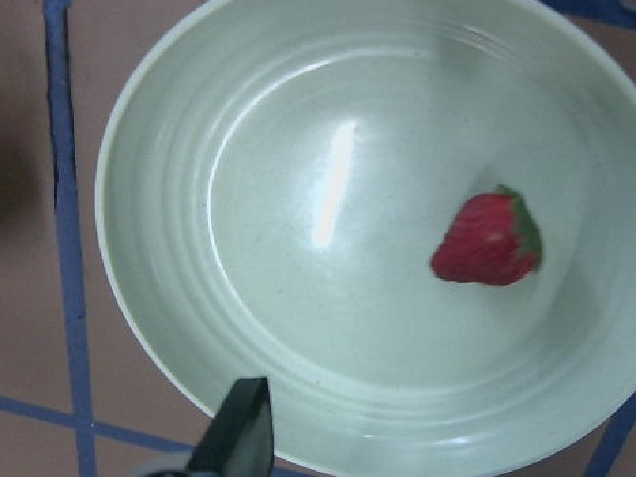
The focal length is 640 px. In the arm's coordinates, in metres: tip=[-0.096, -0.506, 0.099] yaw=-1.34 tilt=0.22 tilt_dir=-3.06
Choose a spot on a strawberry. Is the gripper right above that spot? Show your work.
Strawberry: pixel (490, 247)
Going straight down, the gripper lands at: (458, 256)
Gap right in the image ≈ 0.012 m
Gap up in the image ≈ 0.004 m
Image right, in the arm's axes = (cos(yaw), sin(yaw)) = (cos(-1.34), sin(-1.34)) = (0.229, -0.973)
Image up, in the arm's axes = (-sin(yaw), cos(yaw)) = (0.973, 0.229)
Move = gap right × image right + gap up × image up = 0.012 × (0.229, -0.973) + 0.004 × (0.973, 0.229) = (0.007, -0.011) m
New position = tip + move = (-0.096, -0.506) + (0.007, -0.011) = (-0.089, -0.517) m
Length of the move = √(0.007² + (-0.011)²) = 0.013 m
Lined up (within 0.02 m)? 0.013 < 0.02, so yes
